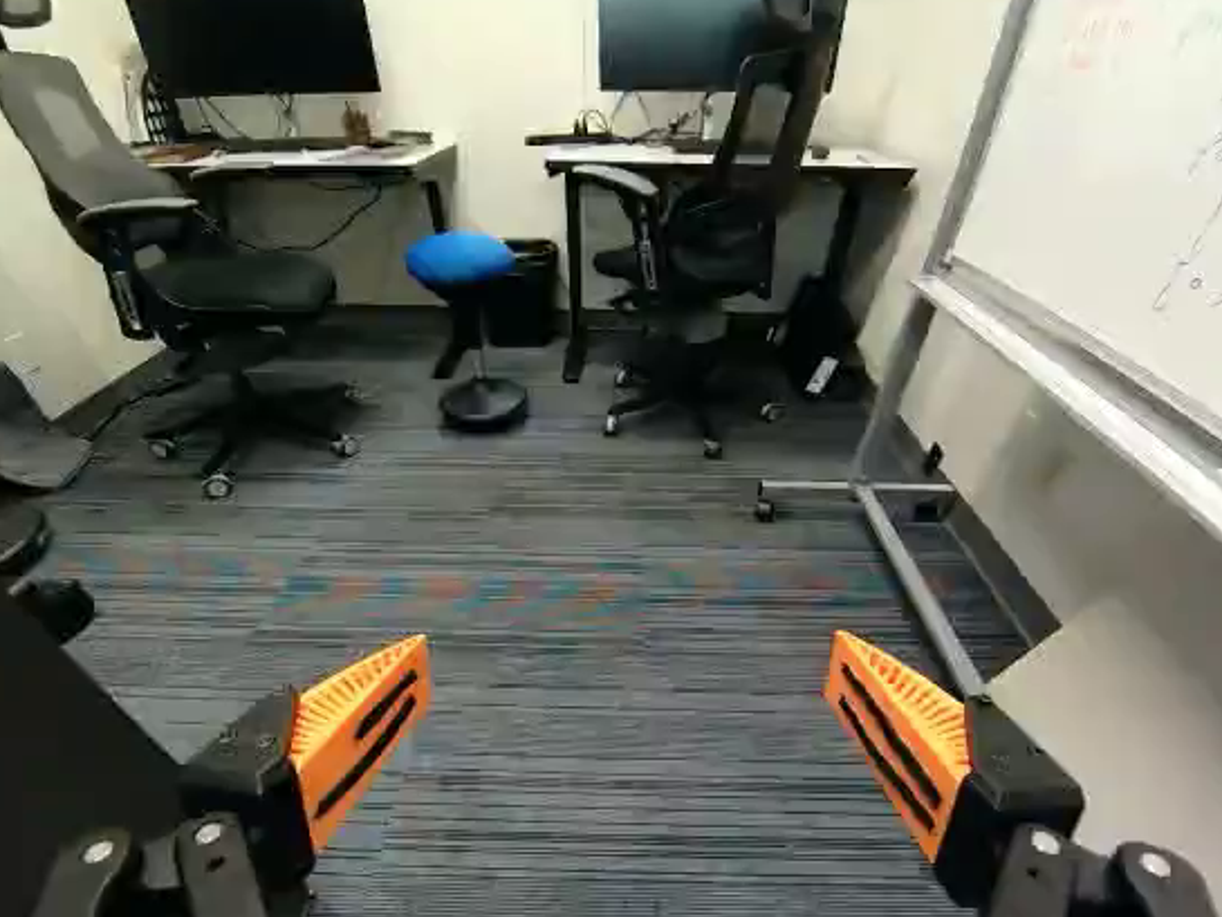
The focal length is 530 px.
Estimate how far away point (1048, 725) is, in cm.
94.2
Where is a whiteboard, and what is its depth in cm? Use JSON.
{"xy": [1142, 207], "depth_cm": 67.3}
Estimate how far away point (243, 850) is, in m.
0.10
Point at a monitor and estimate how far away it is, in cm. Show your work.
Position in the image: (270, 28)
Edge pixels: (136, 34), (365, 28)
Size in pixels = √((365 − 136)² + (34 − 28)²) = 229 px
Real size ≈ 78.9 cm
Distance from the camera = focal length × real size ÷ size in pixels = 530 × 78.9 ÷ 229 = 182.6 cm
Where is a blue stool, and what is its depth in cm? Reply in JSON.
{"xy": [454, 263], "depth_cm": 153.2}
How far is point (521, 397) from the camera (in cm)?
196.8
